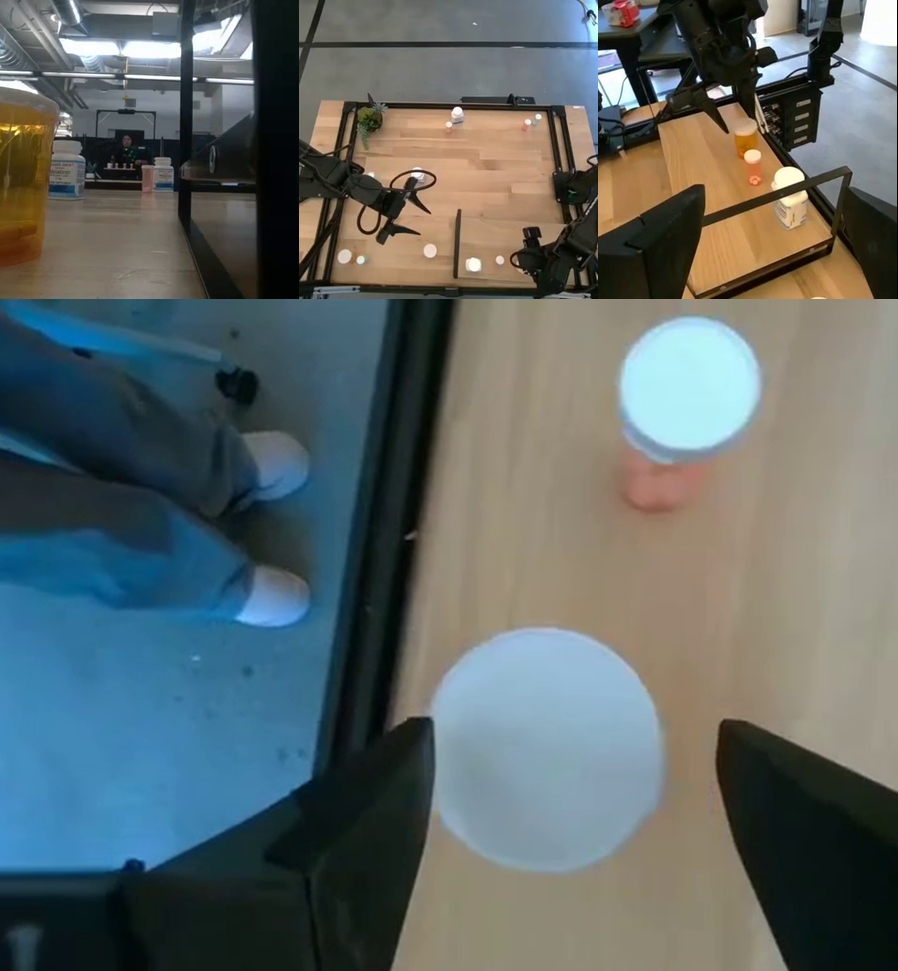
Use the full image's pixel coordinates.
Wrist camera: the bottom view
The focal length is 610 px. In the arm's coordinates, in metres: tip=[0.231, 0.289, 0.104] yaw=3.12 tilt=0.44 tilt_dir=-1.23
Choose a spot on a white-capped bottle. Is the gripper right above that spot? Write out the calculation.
White-capped bottle: at (690, 389)
Where the gripper would land: (585, 740)
Offset right in the picture ≈ 0.019 m
Offset up in the picture ≈ 0.065 m
Picture right, in the arm's axes = (cos(yaw), sin(yaw)) = (cos(3.12), sin(3.12)) = (-1.000, 0.022)
Picture up, in the arm's axes = (-sin(yaw), cos(yaw)) = (-0.022, -1.000)
Move = offset right · picture right + offset up · picture up = 0.019 · (-1.000, 0.022) + 0.065 · (-0.022, -1.000) = (-0.020, -0.065) m
New position = tip + move = (0.231, 0.289) + (-0.020, -0.065) = (0.211, 0.224) m
Length of the move = √((-0.020)² + (-0.065)²) = 0.068 m
Lined up (within 0.02 m)? 0.068 ≥ 0.02, so no
